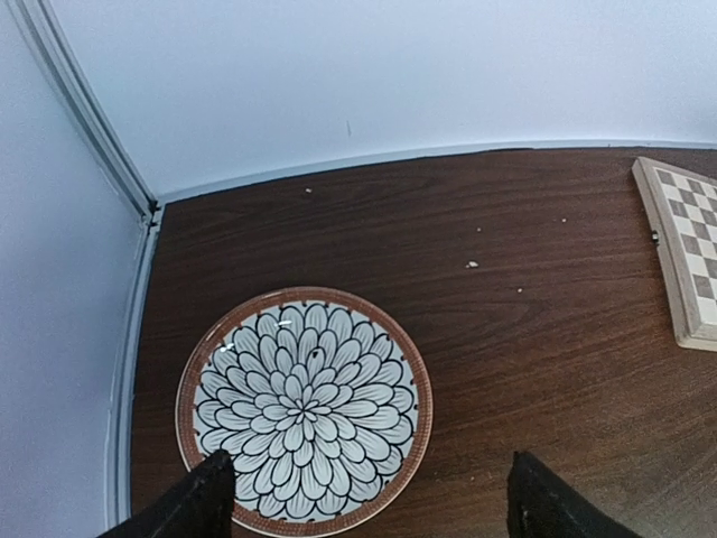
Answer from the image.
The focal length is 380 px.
The patterned plate near (307, 383): nearer than 4.3 in to the end effector's fingertips?

nope

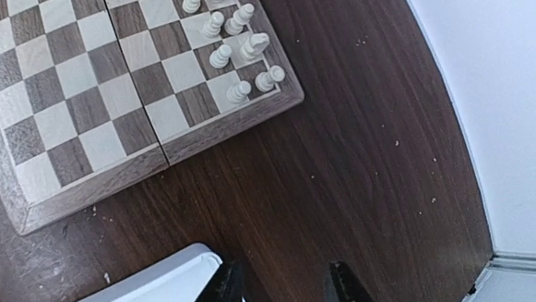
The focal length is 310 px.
The pawn near (220, 57): nearer than 6 in to the end effector's fingertips?

nope

